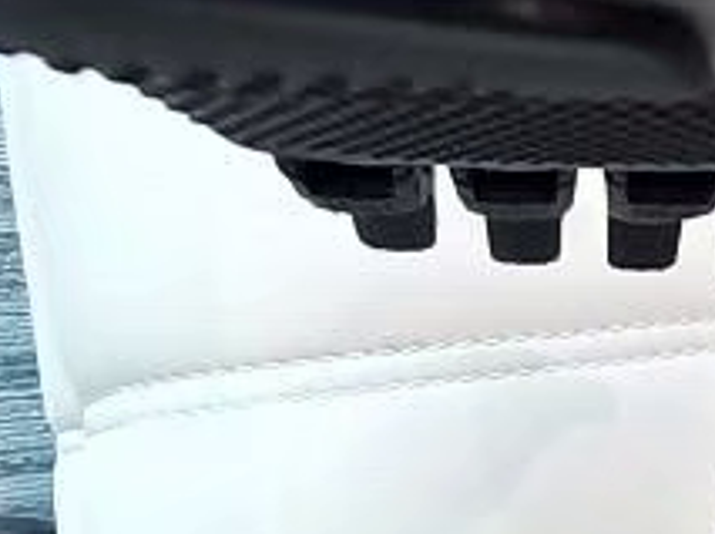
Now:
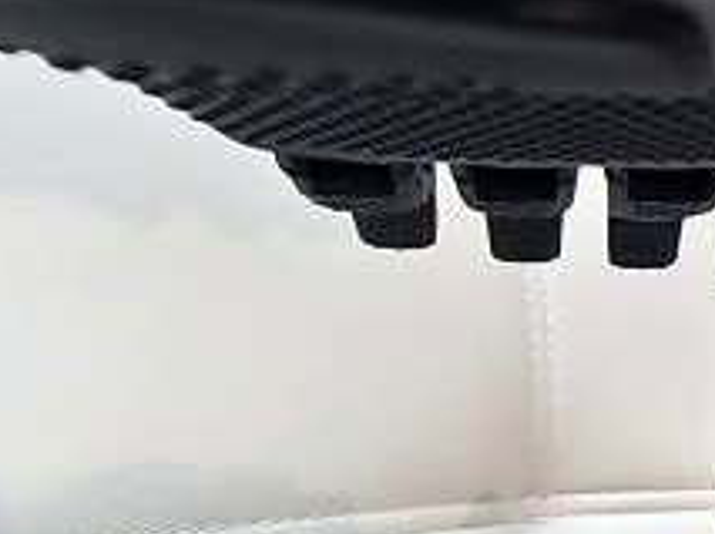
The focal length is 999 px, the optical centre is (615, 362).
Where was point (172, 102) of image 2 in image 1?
on the gripper
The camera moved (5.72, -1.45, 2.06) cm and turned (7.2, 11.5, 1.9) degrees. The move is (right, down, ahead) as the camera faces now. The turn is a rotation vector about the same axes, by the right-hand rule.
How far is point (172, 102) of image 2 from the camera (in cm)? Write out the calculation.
Match in image 1: it moves with the camera, so can't triangulate
Depth ≈ 7.5 cm
